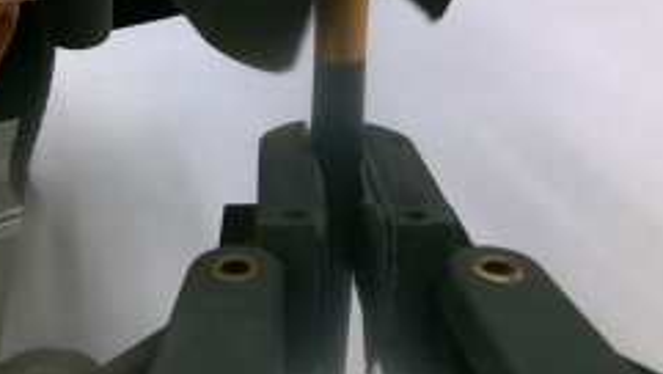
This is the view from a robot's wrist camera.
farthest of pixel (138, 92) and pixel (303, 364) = Pixel (138, 92)
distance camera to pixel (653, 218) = 27.3 cm
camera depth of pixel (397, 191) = 8.4 cm
